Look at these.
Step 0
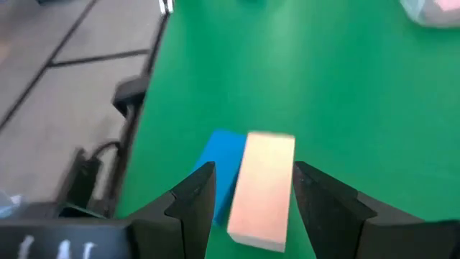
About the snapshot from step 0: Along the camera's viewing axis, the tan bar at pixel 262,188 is 12.4 centimeters out.
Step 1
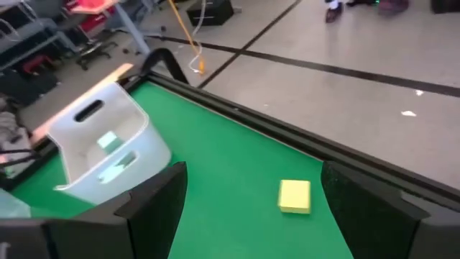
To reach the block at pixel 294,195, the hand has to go right.
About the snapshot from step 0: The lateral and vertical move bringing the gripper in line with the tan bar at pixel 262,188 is 0.6 centimeters to the right and 1.6 centimeters down.
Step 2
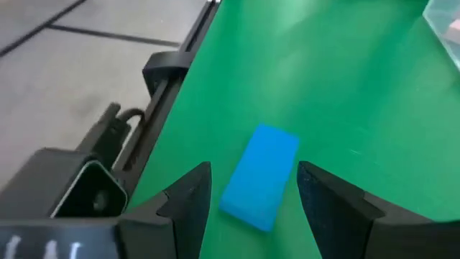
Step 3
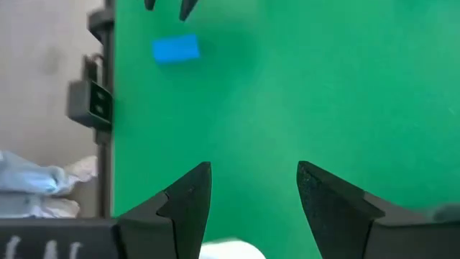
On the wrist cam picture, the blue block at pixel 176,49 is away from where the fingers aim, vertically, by 5.0 centimeters up.
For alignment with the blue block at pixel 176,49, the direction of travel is left.
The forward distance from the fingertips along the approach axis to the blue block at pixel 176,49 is 22.8 centimeters.
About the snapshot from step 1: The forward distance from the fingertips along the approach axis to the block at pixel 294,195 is 10.6 centimeters.
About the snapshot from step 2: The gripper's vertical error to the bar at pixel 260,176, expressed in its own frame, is 1.4 centimeters down.
